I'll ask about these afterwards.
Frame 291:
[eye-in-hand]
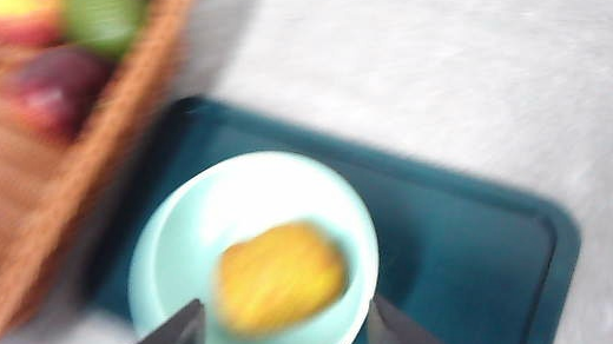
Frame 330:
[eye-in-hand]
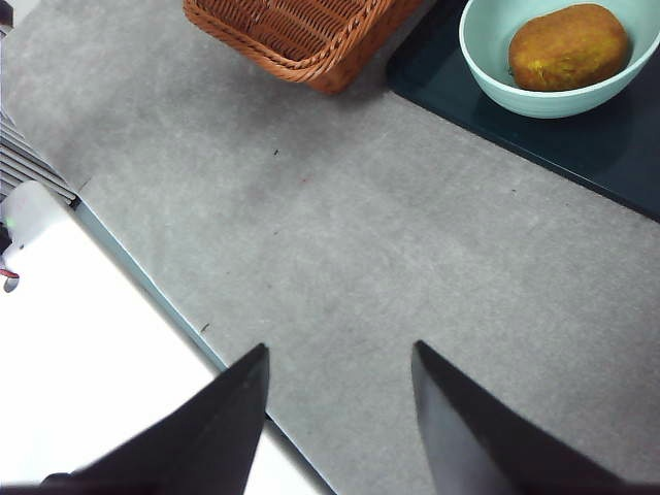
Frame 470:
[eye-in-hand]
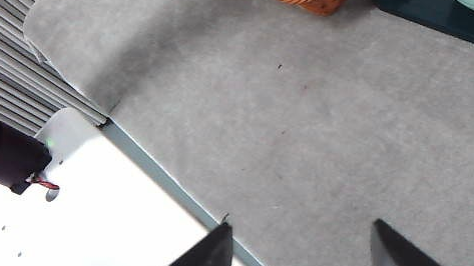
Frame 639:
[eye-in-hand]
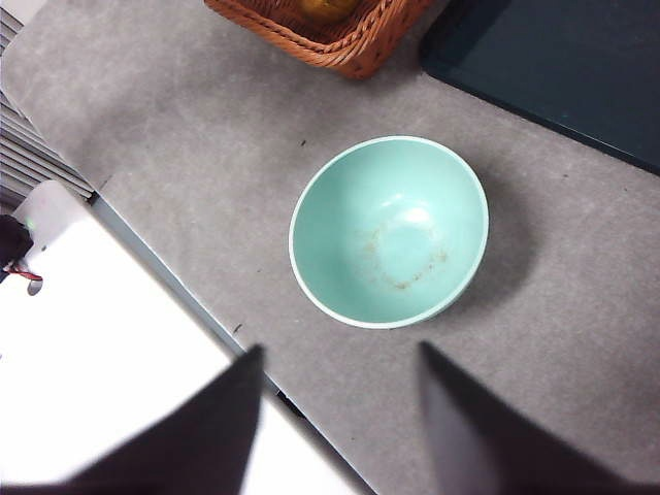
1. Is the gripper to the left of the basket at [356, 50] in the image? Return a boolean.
True
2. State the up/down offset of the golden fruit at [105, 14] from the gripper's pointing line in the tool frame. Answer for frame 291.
Up: 5.3cm.
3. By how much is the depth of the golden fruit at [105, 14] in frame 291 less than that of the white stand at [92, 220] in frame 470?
12.4cm.
